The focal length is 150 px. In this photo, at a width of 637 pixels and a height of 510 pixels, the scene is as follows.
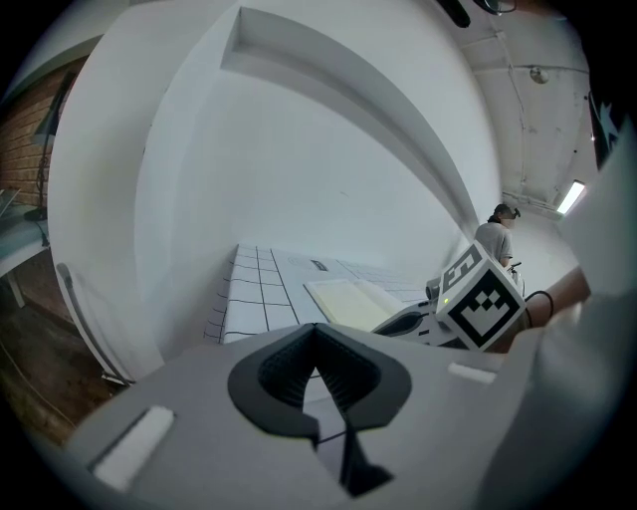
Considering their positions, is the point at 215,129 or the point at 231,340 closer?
the point at 231,340

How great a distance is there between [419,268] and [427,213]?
1.455 feet

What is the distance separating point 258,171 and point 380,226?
0.60 m

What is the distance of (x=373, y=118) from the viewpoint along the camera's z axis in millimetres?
488

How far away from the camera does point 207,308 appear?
50.6cm

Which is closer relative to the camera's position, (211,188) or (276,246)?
(211,188)

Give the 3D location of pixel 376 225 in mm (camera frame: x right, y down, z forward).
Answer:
(295, -139, 703)

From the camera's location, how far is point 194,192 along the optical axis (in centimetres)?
36.7

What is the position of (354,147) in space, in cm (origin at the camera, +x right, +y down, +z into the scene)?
(15.0, -41.9, 51.3)

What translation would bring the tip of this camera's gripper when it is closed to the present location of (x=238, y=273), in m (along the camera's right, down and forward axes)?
(-0.182, -0.010, 0.200)

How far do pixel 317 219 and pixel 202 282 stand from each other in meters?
0.49

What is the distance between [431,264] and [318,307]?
4.346 feet

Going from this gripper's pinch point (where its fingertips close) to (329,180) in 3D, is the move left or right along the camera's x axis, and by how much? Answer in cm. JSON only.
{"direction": "right", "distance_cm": 4.1}

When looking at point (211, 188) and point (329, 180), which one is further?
point (329, 180)

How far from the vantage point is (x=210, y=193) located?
0.39m

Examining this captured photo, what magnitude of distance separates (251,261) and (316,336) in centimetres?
34.7

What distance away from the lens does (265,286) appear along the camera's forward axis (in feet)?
0.98

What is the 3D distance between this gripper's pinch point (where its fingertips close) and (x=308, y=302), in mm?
194

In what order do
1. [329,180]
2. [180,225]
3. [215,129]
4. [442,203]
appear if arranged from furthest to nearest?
1. [442,203]
2. [329,180]
3. [180,225]
4. [215,129]

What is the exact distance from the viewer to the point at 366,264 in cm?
77.7

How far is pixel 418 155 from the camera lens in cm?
65.7

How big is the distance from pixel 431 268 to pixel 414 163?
3.149 feet

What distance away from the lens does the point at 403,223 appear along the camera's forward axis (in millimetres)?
784

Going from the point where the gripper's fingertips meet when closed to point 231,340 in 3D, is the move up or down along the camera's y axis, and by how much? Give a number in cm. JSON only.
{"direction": "down", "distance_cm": 5.4}

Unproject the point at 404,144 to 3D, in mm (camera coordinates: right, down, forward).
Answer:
(442, -550, 596)

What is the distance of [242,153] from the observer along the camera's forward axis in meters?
0.38

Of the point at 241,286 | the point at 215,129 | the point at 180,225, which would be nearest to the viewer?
the point at 241,286
